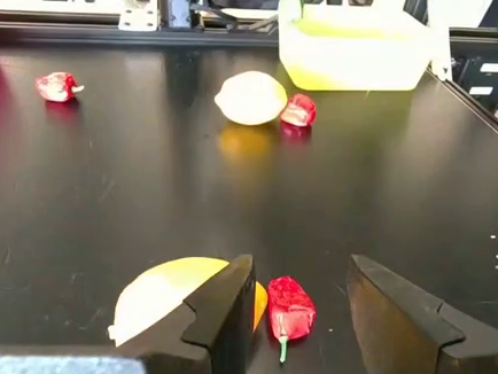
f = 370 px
### If the lemon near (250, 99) is ranked as less distant from the camera than the red pepper near (290, 308), is that ranking correct or wrong?
wrong

### Suppose a depth sensor's output is colored so far things are bright and near things are dark. Which of the lemon or the red pepper near (290, 308) shows up darker?
the red pepper

### Scanning the photo from top to bottom, which of the red pepper near (290, 308) or the lemon would you reach last?
the red pepper

